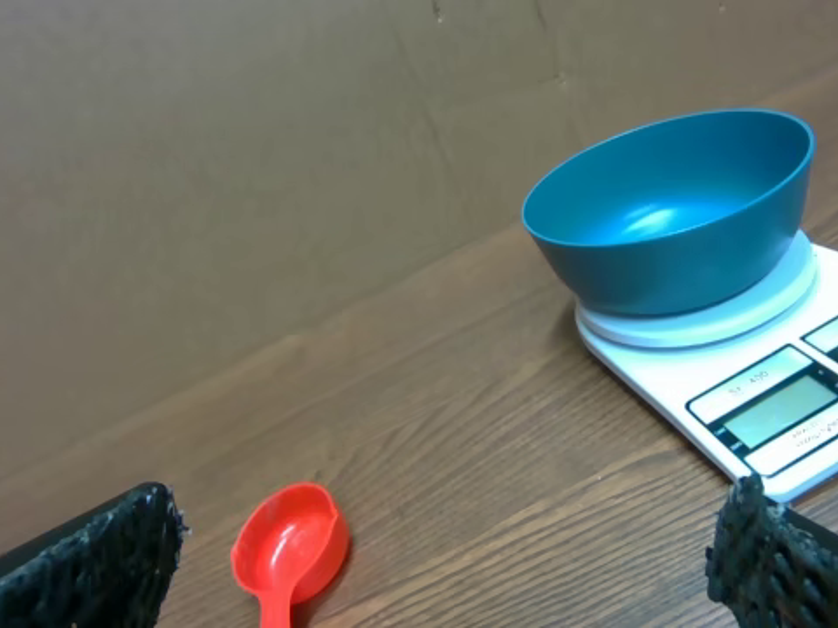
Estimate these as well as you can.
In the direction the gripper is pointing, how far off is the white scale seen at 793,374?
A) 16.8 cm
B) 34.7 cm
A

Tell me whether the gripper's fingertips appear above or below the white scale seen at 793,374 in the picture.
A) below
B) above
A

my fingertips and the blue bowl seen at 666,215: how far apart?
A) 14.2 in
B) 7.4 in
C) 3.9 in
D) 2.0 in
A

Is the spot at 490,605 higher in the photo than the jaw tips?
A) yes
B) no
B

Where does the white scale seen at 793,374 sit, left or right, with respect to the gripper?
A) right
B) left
A

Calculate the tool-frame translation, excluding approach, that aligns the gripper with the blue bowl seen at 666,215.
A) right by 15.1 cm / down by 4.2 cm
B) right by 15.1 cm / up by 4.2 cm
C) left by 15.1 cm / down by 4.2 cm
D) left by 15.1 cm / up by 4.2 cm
A

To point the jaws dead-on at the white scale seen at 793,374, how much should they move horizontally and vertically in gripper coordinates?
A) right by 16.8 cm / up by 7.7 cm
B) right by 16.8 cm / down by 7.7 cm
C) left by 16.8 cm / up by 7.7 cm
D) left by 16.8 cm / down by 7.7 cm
B

